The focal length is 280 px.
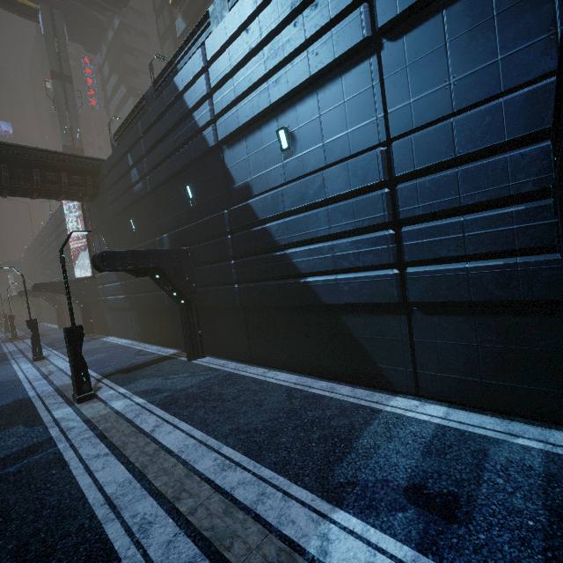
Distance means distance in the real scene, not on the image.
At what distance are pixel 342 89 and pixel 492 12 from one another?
3003 millimetres

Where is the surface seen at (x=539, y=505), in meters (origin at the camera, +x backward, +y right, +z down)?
(-3.64, 3.34, 2.90)

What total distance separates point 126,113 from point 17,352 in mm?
37205

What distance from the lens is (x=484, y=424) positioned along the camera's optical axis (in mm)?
5402

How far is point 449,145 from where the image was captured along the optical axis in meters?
5.48

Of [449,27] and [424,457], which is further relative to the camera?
[449,27]

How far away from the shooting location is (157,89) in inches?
538

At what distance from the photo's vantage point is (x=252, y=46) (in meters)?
8.56

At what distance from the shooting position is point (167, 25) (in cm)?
3130

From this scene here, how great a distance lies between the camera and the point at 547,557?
3.04m

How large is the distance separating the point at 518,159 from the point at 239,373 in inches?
365

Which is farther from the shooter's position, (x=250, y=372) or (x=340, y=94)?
(x=250, y=372)

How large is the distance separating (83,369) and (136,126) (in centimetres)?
1207

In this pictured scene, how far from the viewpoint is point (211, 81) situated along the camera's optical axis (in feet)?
33.0

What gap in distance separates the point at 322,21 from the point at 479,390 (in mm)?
9258

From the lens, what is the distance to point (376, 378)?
24.2 feet

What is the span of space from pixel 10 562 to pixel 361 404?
6.38 meters

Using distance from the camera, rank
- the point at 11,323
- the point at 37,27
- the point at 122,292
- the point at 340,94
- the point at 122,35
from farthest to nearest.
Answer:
the point at 37,27 → the point at 122,35 → the point at 11,323 → the point at 122,292 → the point at 340,94

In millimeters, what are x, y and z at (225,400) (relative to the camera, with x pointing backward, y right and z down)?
(-7945, -1577, 3364)

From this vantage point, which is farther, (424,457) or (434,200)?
(434,200)

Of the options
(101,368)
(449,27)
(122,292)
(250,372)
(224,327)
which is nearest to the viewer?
(449,27)

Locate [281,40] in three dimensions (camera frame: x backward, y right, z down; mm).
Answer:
(-7812, 12, -6677)

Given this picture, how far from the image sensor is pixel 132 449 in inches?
240
